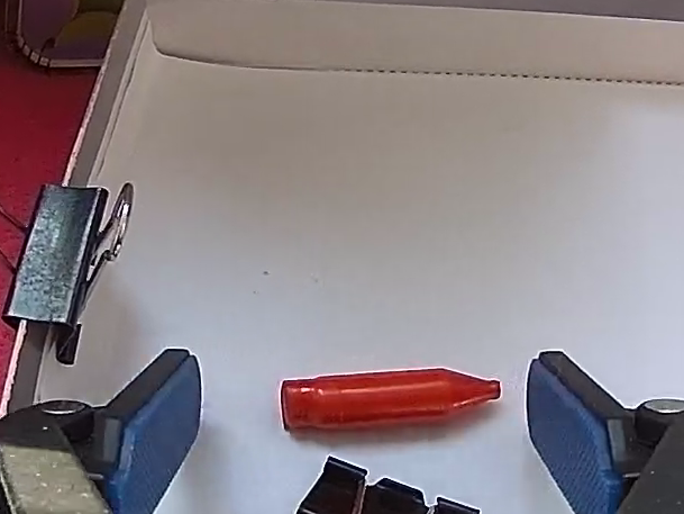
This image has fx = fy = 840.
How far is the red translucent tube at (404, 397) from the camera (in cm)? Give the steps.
Physical size ≈ 4.6 cm
Opposite edges: (280, 407), (500, 391)
Apparent size = √((500 − 280)² + (407 − 391)²) = 221 px
Depth = focal length × physical size / apparent size = 840 × 4.6 / 221 = 17.5 cm
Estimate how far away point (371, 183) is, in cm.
21.4
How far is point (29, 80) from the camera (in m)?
0.24
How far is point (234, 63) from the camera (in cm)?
23.5
